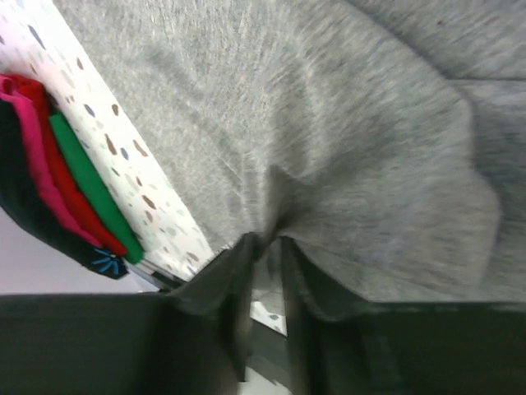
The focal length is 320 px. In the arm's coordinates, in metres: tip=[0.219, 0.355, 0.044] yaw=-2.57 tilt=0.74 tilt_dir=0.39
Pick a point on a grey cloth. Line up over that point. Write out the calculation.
Grey cloth: pixel (353, 127)
Going straight down, the gripper lands at: (276, 233)
Offset right in the image ≈ 0.023 m
Offset up in the image ≈ 0.059 m
Image right, in the arm's axes = (cos(yaw), sin(yaw)) = (cos(-2.57), sin(-2.57)) = (-0.841, -0.541)
Image up, in the arm's axes = (-sin(yaw), cos(yaw)) = (0.541, -0.841)
Move = offset right · image right + offset up · image up = 0.023 · (-0.841, -0.541) + 0.059 · (0.541, -0.841) = (0.013, -0.062) m
New position = tip + move = (0.219, 0.355) + (0.013, -0.062) = (0.232, 0.293) m
Distance to move = √(0.013² + (-0.062)²) = 0.063 m
Lined up already (within 0.02 m)? 0.063 ≥ 0.02, so no
